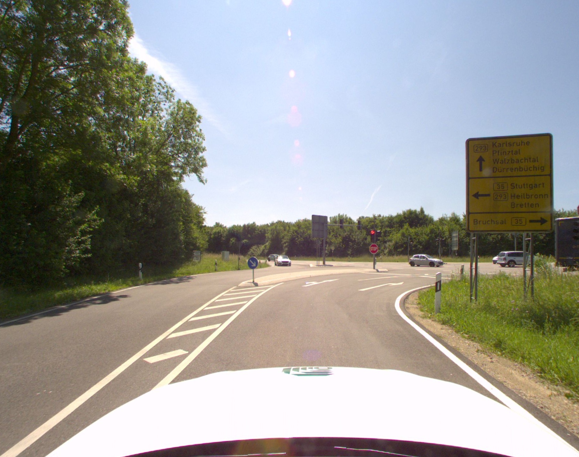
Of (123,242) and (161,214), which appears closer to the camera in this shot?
(123,242)

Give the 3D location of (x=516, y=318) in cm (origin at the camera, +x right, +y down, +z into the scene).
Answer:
(485, 189, 626)

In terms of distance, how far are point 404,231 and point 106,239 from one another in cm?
6218

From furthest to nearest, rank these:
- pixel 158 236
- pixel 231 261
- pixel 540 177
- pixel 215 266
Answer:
pixel 231 261 > pixel 215 266 > pixel 158 236 > pixel 540 177

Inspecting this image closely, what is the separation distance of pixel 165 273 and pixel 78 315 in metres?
16.0

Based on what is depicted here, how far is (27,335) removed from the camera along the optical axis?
6048 mm

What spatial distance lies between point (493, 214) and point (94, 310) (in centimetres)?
1106

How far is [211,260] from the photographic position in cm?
3345

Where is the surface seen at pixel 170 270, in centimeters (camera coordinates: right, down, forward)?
(-942, 335, 2504)

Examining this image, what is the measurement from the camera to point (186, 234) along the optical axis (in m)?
29.8

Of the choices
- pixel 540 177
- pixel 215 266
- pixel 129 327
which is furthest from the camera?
pixel 215 266

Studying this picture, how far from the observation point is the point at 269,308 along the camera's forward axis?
8.21 meters

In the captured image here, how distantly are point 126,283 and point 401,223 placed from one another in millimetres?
71104

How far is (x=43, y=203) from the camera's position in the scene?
47.4ft

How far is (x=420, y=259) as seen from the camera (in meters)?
35.4

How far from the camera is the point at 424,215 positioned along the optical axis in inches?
2928

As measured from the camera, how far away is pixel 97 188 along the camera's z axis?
18291 millimetres

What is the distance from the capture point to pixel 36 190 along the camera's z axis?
14.5m

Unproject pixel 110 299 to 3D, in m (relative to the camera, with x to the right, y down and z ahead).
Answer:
(-6.00, 2.40, 10.55)

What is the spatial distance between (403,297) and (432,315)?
290cm

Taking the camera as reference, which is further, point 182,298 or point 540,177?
point 182,298

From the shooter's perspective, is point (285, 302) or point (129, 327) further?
point (285, 302)

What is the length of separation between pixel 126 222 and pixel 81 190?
4.01 m
